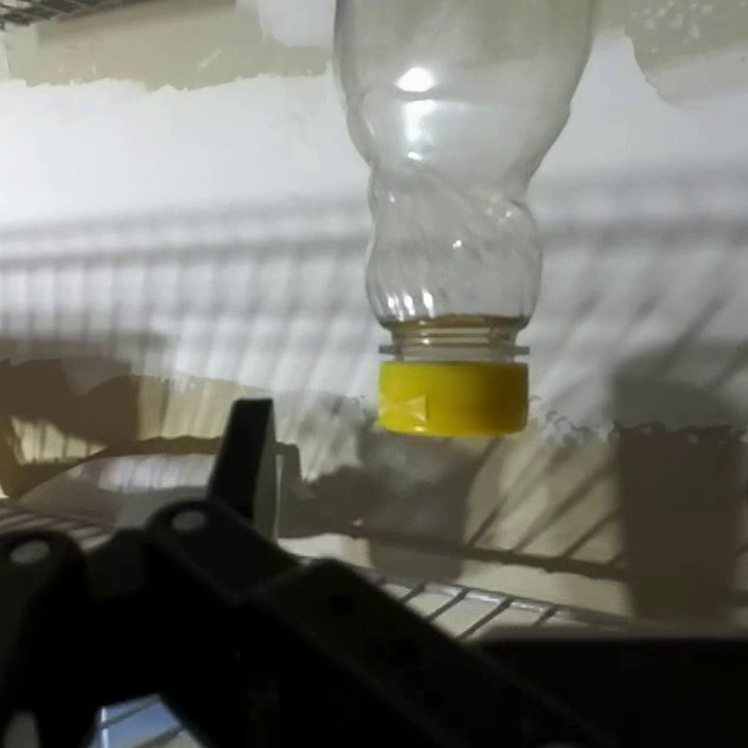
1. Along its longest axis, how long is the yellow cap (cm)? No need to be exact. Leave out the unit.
3
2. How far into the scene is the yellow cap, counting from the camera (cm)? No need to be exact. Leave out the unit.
20
